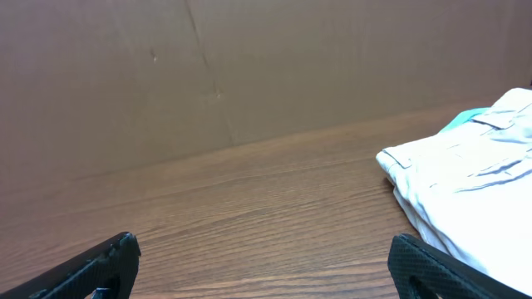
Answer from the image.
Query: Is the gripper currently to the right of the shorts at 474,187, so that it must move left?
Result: no
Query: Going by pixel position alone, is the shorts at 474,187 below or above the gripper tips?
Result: above
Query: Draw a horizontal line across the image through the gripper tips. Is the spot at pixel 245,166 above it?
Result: yes
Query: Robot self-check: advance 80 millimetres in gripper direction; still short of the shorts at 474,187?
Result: yes
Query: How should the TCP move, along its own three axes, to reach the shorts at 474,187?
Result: right by 225 millimetres / down by 86 millimetres / forward by 173 millimetres
